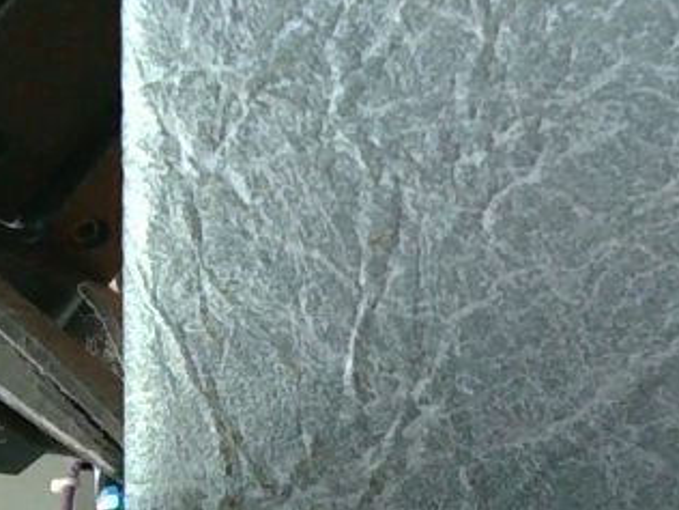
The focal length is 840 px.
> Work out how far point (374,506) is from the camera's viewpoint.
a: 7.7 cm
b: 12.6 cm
a
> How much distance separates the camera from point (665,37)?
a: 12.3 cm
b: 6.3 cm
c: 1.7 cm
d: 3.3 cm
b
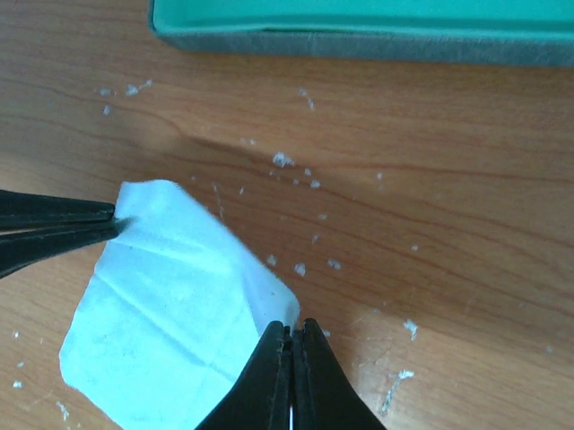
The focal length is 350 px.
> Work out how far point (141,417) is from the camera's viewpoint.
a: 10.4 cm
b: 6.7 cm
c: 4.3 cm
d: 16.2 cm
d
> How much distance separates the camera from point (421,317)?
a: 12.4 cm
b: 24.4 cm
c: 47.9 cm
a
